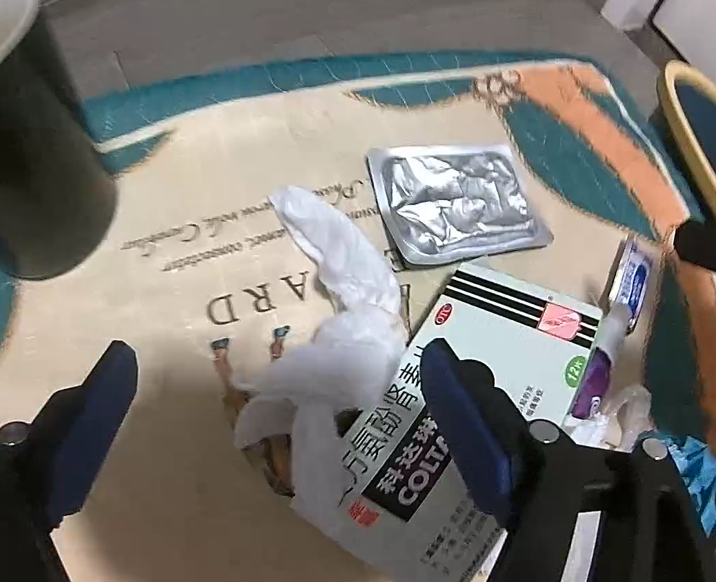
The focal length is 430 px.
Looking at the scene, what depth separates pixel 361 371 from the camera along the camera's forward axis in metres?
0.149

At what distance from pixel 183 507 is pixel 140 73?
1.911 feet

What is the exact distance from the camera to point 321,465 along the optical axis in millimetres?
137

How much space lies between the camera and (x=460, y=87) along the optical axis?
25.2cm

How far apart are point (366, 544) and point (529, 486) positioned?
75 millimetres

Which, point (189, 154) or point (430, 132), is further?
point (430, 132)

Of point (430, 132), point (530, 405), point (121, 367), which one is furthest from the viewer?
point (430, 132)

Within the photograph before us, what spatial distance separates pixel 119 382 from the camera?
0.293 feet

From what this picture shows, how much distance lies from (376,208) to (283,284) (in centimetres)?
6.1

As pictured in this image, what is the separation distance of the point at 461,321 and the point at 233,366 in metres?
0.096

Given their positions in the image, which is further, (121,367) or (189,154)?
(189,154)

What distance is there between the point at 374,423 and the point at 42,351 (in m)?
0.145

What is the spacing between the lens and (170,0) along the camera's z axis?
558 millimetres

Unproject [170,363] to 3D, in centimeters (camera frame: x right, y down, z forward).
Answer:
(-7.7, 3.2, 16.4)

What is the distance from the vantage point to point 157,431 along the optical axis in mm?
153

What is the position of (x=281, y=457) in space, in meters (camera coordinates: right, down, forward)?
(-0.029, 0.068, 0.162)

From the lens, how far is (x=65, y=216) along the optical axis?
0.141m

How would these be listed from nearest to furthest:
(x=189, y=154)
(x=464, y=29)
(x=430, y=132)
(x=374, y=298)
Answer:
(x=374, y=298) < (x=189, y=154) < (x=430, y=132) < (x=464, y=29)

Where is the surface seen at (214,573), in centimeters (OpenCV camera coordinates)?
(-5.0, 11.7, 13.7)

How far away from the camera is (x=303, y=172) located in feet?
0.680

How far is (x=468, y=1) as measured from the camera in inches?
27.93

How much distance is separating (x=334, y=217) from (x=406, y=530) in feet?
0.424

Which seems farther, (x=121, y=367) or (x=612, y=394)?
(x=612, y=394)
